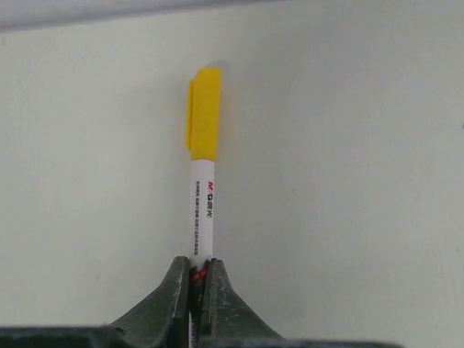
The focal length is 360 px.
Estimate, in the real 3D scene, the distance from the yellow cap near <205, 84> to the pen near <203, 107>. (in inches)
0.4
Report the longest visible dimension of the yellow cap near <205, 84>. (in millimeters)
36
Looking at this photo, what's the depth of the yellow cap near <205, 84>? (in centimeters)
13.9
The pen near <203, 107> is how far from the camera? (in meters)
0.138
